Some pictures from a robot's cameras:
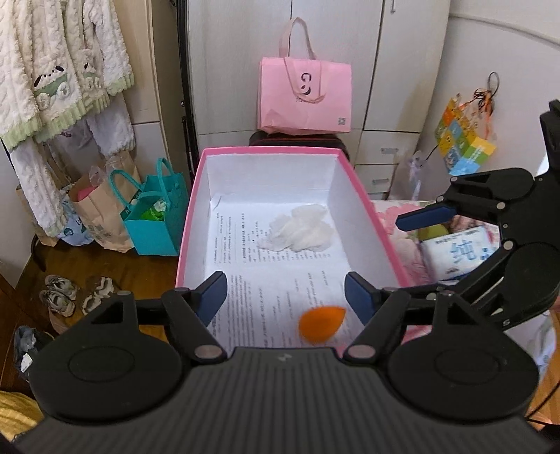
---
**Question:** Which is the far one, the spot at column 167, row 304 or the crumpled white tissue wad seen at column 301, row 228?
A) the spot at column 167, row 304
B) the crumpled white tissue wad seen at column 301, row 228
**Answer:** B

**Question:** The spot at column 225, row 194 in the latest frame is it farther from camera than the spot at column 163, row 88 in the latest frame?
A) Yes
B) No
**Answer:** B

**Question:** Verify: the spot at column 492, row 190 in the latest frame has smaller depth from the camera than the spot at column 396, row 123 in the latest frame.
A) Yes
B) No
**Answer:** A

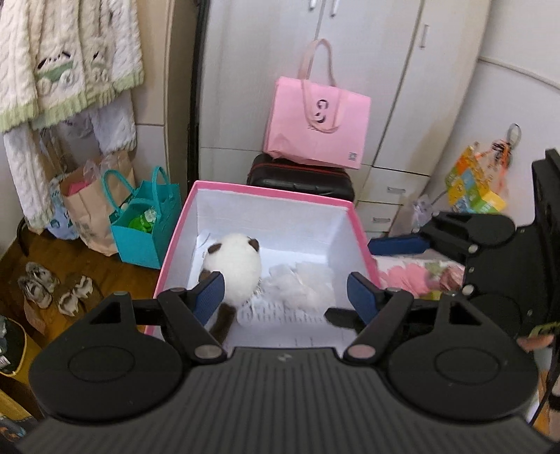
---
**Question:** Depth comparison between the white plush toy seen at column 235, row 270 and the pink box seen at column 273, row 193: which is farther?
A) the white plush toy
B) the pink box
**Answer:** B

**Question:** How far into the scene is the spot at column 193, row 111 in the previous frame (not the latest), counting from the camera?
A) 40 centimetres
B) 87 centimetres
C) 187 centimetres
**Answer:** B

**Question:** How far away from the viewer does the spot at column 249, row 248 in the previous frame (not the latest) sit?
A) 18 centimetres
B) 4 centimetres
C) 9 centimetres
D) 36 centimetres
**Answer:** D

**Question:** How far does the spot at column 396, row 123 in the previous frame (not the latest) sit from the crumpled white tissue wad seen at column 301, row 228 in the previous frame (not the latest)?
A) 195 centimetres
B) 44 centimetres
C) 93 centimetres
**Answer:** C

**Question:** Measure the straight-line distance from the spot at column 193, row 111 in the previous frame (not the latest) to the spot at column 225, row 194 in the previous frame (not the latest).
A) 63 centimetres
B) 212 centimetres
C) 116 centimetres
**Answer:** A

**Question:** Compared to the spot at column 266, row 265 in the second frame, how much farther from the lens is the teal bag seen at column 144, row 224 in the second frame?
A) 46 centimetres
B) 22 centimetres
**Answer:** A

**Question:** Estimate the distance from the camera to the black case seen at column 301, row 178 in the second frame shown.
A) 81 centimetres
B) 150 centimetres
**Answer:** A

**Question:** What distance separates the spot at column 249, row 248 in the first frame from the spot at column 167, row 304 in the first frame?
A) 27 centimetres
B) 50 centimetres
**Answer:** A

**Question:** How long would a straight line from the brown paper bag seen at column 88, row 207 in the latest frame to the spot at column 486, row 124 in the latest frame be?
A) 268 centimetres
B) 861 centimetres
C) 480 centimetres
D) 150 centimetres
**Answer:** D

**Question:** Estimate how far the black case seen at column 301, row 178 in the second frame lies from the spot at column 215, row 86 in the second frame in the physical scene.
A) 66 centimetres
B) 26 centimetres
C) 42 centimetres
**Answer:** C

